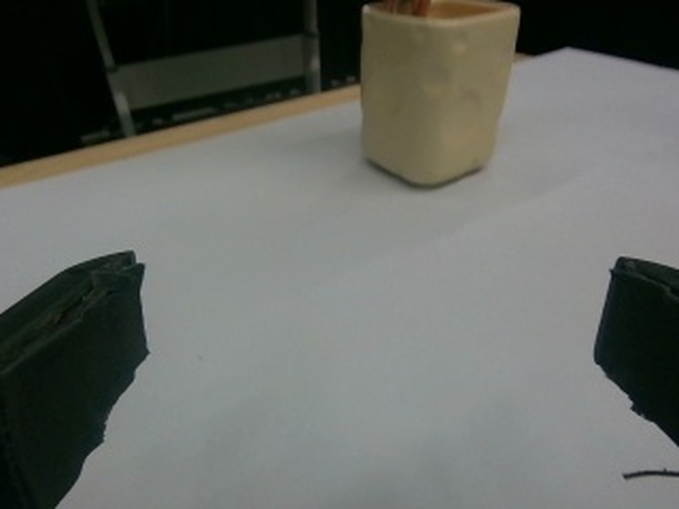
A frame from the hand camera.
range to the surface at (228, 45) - 68.2 in.
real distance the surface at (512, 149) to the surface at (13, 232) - 14.9 in.
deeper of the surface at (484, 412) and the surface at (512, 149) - The surface at (512, 149).
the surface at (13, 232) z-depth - 11.8 in.
